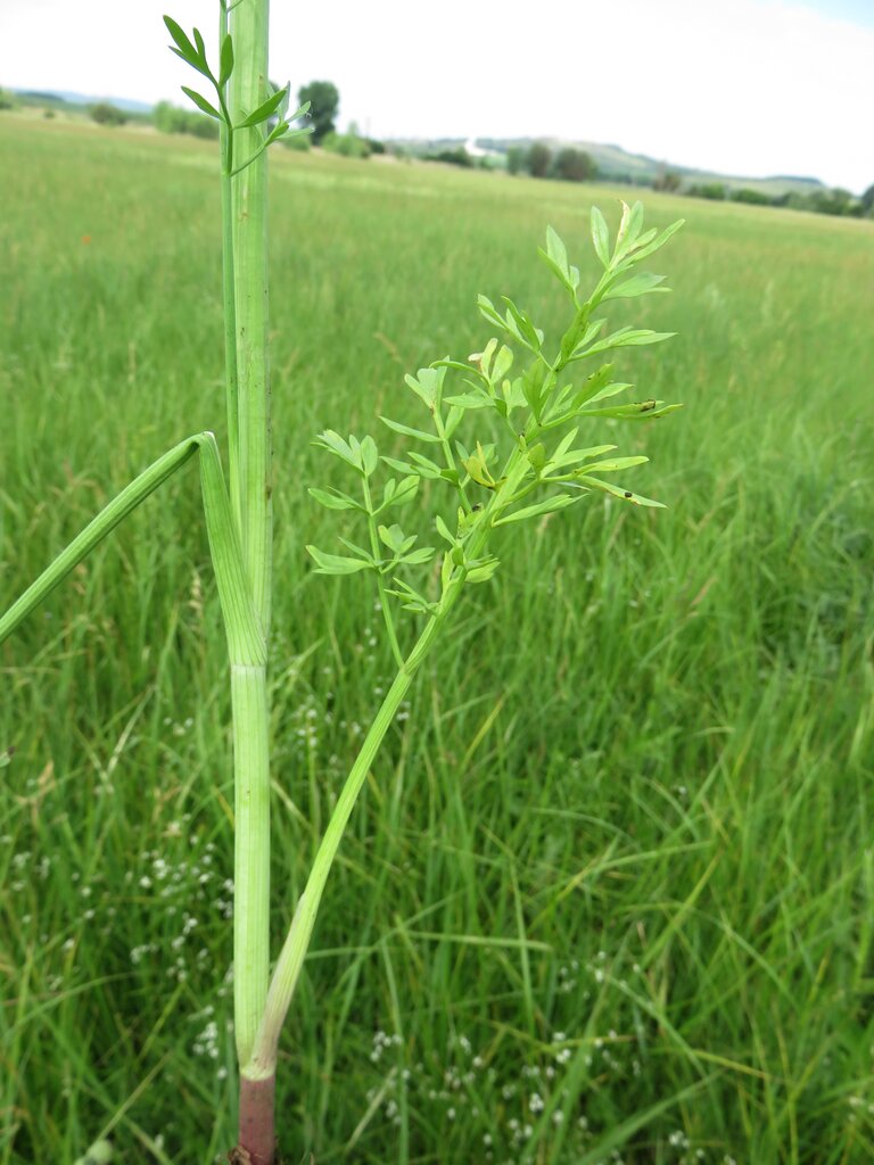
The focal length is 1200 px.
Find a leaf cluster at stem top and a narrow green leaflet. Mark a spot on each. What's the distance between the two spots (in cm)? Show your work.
Leaf cluster at stem top: pixel (220, 85), depth ≈ 24.3 cm
Narrow green leaflet: pixel (627, 339), depth ≈ 26.1 cm
Gap in the image plane ≈ 9.8 cm
Depth gap = 26.1 - 24.3 = 1.8 cm
Distance = √(gap in the image plane² + depth gap²) = √(9.8² + 1.8²) = 10.0 cm
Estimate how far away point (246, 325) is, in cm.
27.2
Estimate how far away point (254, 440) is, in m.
0.279
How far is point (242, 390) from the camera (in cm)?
27.4
